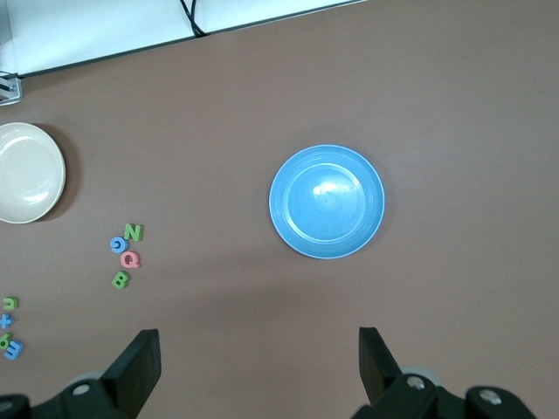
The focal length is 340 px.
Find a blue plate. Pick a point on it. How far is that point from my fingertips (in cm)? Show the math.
Where the fingertips would meet: pixel (259, 333), depth ≈ 16.4 cm
Blue plate: pixel (327, 192), depth ≈ 59.8 cm
Ahead = object depth - fingertip depth = 59.8 - 16.4 = 43.4 cm
Right of the fingertips ≈ 9.1 cm
Down from the fingertips ≈ -9.2 cm
Straight-line distance = √(ahead² + right² + down²) = √(43.4² + 9.1² + (-9.2)²) = 45.3 cm
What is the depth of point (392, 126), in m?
0.59
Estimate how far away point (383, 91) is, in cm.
58.9
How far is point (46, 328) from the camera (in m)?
0.69
